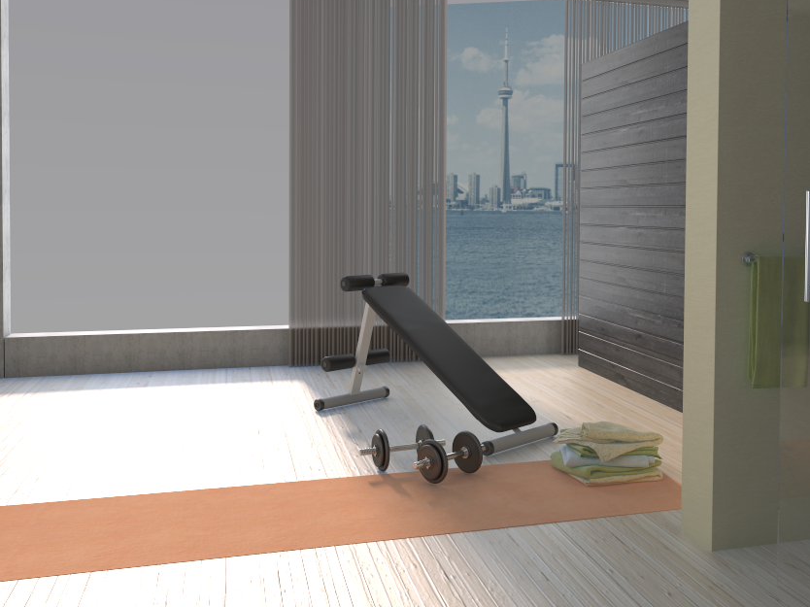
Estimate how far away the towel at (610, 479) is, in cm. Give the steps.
Edge pixels: (577, 480), (662, 474)
Physical span ~ 36.3 cm
Span in the image = sqrt((662 - 577)**2 + (480 - 474)**2) = 85 px
Focal length ~ 860 px
Depth = focal length * physical span / span in the image = 860 * 36.3 / 85 = 367.3 cm
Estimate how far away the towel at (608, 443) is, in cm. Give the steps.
Edge pixels: (564, 429), (654, 449)
Physical span ~ 39.4 cm
Span in the image = sqrt((654 - 564)**2 + (449 - 429)**2) = 92 px
Depth = focal length * physical span / span in the image = 860 * 39.4 / 92 = 368.3 cm
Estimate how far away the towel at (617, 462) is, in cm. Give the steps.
Edge pixels: (560, 452), (653, 464)
Physical span ~ 39.8 cm
Span in the image = sqrt((653 - 560)**2 + (464 - 452)**2) = 94 px
Depth = focal length * physical span / span in the image = 860 * 39.8 / 94 = 364.1 cm
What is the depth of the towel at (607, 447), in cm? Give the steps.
Edge pixels: (556, 434), (658, 446)
Physical span ~ 43.8 cm
Span in the image = sqrt((658 - 556)**2 + (446 - 434)**2) = 103 px
Depth = focal length * physical span / span in the image = 860 * 43.8 / 103 = 365.7 cm
